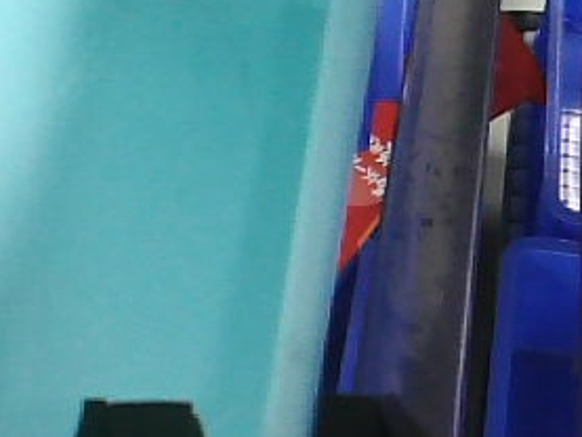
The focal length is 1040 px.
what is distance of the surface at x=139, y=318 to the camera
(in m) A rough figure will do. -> 0.21 m or so.
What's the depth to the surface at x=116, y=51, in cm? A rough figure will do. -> Estimated at 23 cm.
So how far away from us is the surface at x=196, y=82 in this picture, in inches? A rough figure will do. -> 9 in, roughly.
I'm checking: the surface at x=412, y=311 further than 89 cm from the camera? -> no
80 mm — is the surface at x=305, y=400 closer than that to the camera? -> no
